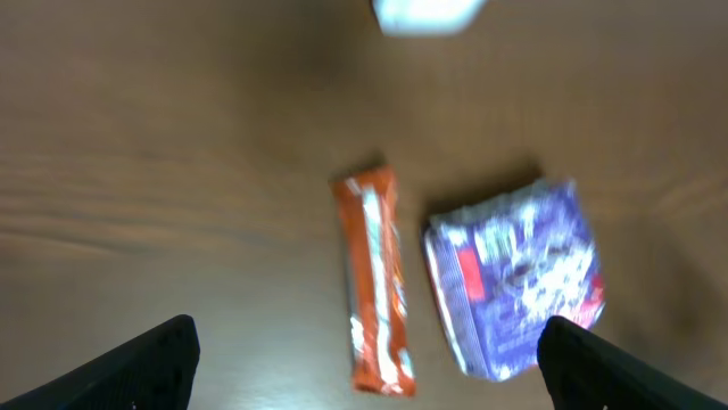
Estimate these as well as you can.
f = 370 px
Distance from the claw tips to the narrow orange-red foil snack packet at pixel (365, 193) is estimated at 19.8 cm.
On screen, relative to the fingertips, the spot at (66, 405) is lower.
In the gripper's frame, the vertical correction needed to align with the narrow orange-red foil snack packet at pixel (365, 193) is 4.6 cm down.
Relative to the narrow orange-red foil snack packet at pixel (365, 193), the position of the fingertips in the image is lower.
